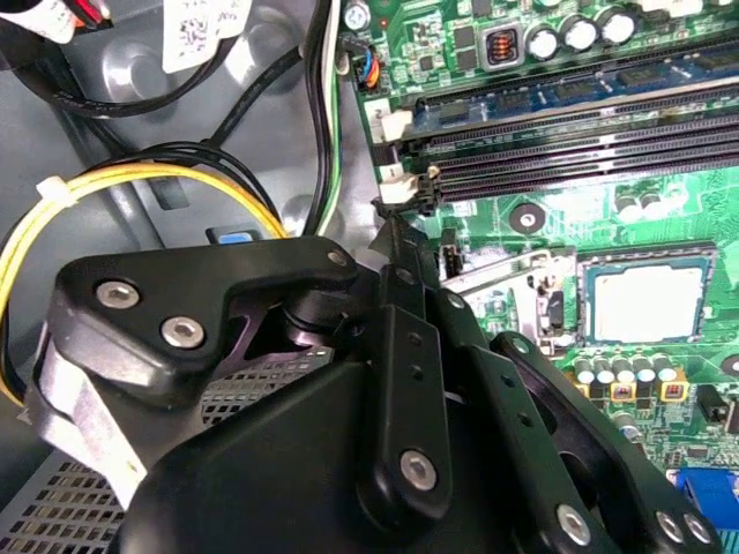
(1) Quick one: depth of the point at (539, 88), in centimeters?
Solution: 12.2 cm
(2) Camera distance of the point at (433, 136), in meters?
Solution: 0.143 m
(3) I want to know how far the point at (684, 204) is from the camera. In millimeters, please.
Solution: 146 mm
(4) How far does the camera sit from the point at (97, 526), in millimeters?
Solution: 112 mm
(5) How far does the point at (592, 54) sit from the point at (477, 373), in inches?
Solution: 3.8 in
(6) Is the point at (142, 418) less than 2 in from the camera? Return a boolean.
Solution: false
